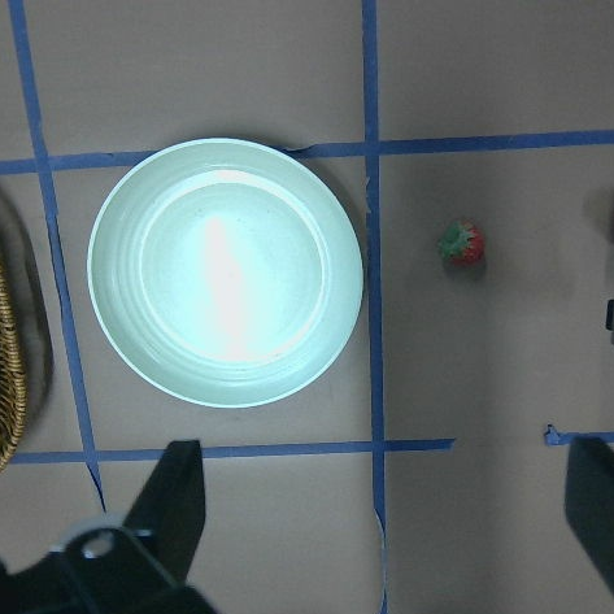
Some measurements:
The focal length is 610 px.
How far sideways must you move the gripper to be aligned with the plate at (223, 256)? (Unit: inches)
left by 4.1 in
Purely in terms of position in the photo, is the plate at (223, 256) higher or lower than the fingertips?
higher
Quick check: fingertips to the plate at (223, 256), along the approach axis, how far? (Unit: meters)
approx. 0.297 m
